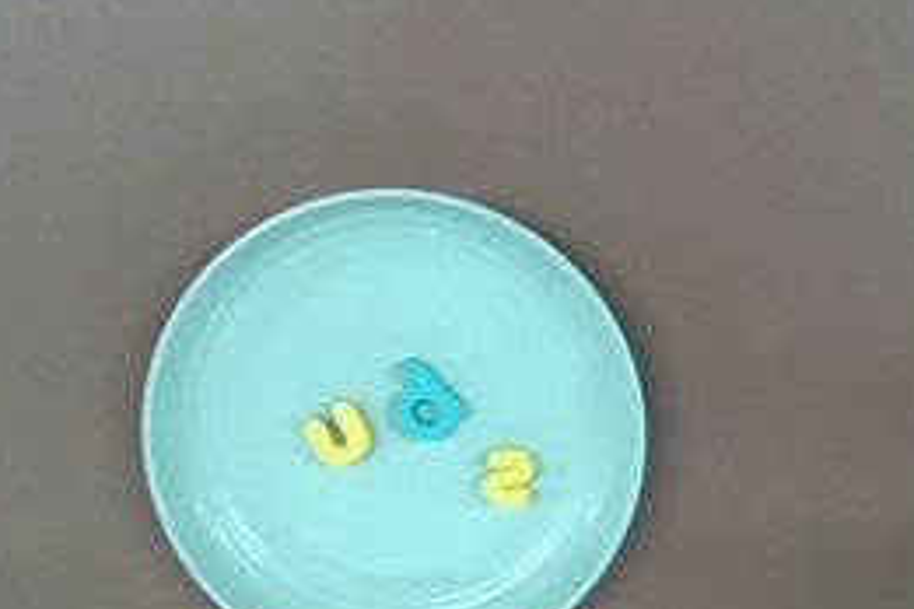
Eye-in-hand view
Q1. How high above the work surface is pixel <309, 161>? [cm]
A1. approx. 0.0 cm

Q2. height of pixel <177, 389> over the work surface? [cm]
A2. approx. 1.9 cm

